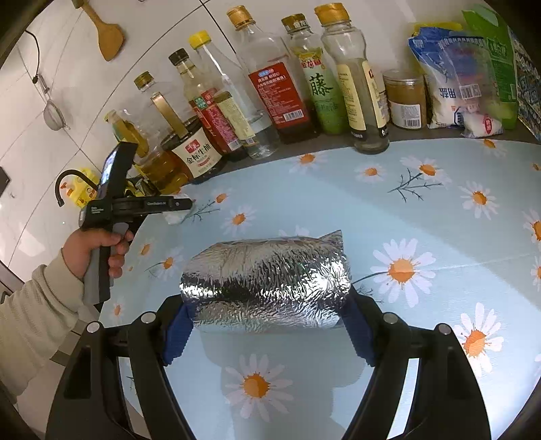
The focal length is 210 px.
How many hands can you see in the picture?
There is one hand in view.

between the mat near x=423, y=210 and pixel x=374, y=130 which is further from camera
pixel x=374, y=130

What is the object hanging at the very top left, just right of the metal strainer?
A wooden spoon

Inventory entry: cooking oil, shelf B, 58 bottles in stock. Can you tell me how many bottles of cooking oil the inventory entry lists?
The entry lists 58 bottles of cooking oil.

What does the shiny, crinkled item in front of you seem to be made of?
Silver foil

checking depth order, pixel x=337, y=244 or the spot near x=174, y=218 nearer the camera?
pixel x=337, y=244

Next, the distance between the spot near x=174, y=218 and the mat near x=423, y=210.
13.2 inches

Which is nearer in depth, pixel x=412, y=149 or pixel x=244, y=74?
pixel x=412, y=149

